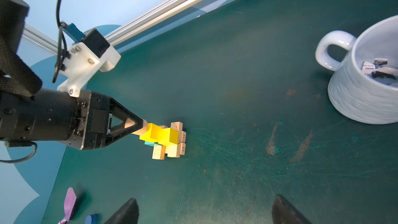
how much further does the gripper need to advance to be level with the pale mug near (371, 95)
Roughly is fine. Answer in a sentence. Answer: Projected onto the approach axis, the distance from the fingertips to the pale mug near (371, 95) comes to 10 centimetres.
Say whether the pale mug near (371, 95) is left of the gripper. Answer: no
